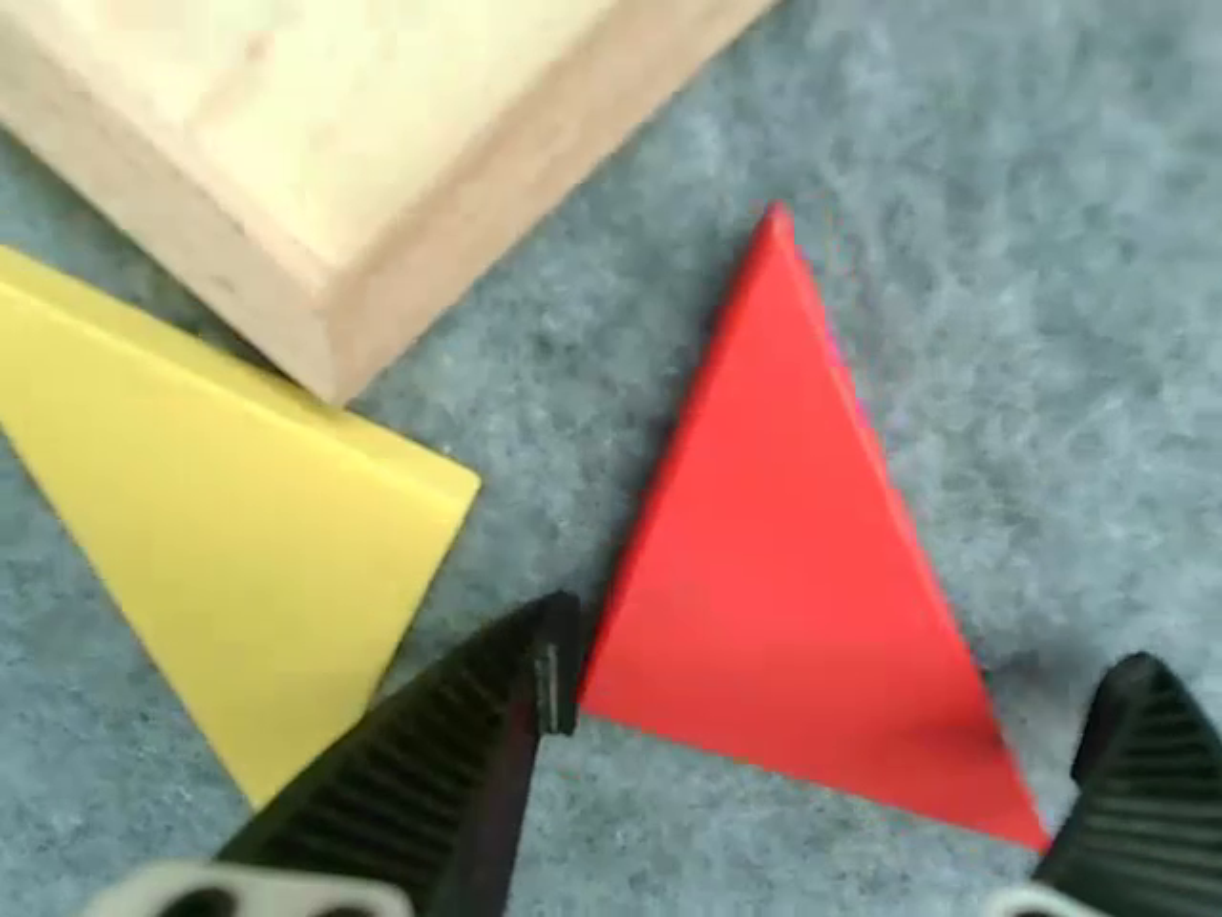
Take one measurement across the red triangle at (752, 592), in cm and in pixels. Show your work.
Actual span ≈ 4.3 cm
Edge pixels: (591, 659), (912, 526)
Span in pixels = √((912 − 591)² + (659 − 526)²) = 347 px
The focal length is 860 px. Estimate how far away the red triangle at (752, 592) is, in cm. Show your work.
Distance = focal length × actual span ÷ span in pixels = 860 × 4.3 ÷ 347 = 10.7 cm
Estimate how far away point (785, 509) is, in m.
0.100
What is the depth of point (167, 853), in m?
0.137
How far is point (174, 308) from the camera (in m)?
0.101
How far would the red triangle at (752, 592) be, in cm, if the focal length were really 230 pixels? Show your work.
Distance = focal length × actual span ÷ span in pixels = 230 × 4.3 ÷ 347 = 2.9 cm
